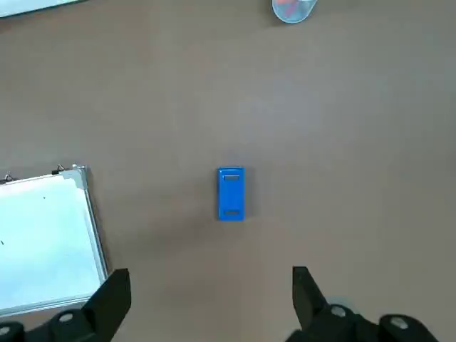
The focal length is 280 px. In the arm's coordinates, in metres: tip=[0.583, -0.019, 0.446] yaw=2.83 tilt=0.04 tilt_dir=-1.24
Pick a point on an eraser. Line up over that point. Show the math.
Eraser: pixel (229, 193)
Spot straight below the gripper: (230, 182)
Offset right in the picture: about -0.001 m
Offset up in the picture: about -0.021 m
Picture right, in the arm's axes = (cos(yaw), sin(yaw)) = (cos(2.83), sin(2.83)) = (-0.952, 0.307)
Picture up, in the arm's axes = (-sin(yaw), cos(yaw)) = (-0.307, -0.952)
Move = offset right * picture right + offset up * picture up = -0.001 * (-0.952, 0.307) + (-0.021) * (-0.307, -0.952) = (0.007, 0.020) m
Goal = tip + move = (0.583, -0.019) + (0.007, 0.020) = (0.590, 0.001) m
Length of the move = sqrt(0.007^2 + 0.020^2) = 0.021 m
Already lined up (within 0.02 m)? 0.021 >= 0.02, so no
